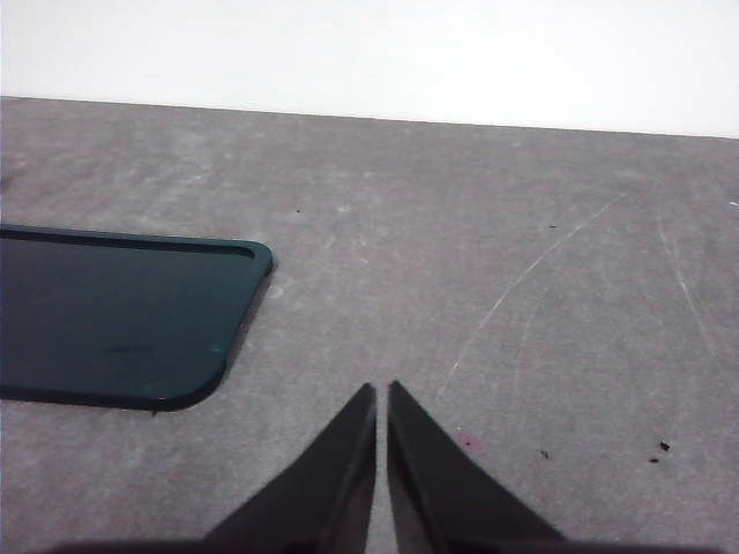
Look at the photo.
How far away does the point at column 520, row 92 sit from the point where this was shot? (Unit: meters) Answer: 0.665 m
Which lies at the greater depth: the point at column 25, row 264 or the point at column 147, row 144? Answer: the point at column 147, row 144
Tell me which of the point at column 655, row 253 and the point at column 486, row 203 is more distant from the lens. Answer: the point at column 486, row 203
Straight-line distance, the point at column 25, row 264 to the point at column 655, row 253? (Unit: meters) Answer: 0.477 m
